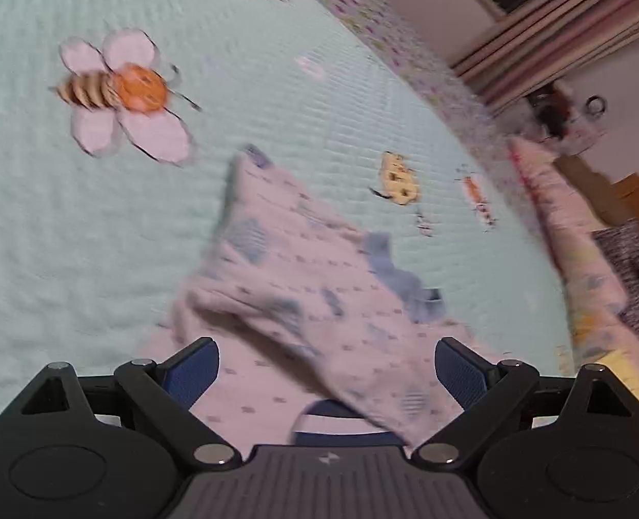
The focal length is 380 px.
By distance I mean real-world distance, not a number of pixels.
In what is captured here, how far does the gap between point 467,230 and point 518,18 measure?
6.612 feet

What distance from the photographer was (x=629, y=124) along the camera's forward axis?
5.421ft

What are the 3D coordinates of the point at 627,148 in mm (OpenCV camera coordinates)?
(1796, -639, 1632)

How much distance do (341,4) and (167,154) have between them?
749 millimetres

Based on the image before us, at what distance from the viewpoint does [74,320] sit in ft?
0.50

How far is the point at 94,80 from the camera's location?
0.21 m

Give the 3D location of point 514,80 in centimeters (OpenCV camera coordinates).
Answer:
(120.8, -111.1, 196.9)

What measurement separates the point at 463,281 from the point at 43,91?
0.48 m

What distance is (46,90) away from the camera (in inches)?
7.16

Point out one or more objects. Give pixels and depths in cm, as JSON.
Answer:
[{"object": "mint-green quilted bedspread", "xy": [41, 231], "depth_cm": 15.6}, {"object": "small pale garment", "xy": [302, 307], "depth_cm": 24.4}]

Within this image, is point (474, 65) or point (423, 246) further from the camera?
point (474, 65)

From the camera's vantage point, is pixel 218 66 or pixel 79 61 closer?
pixel 79 61

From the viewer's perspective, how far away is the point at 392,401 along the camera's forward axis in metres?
0.27

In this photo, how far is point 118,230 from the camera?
7.45 inches

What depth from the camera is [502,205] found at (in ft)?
2.71

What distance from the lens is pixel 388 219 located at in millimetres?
404

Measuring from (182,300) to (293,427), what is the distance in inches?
3.75

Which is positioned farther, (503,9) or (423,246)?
(503,9)
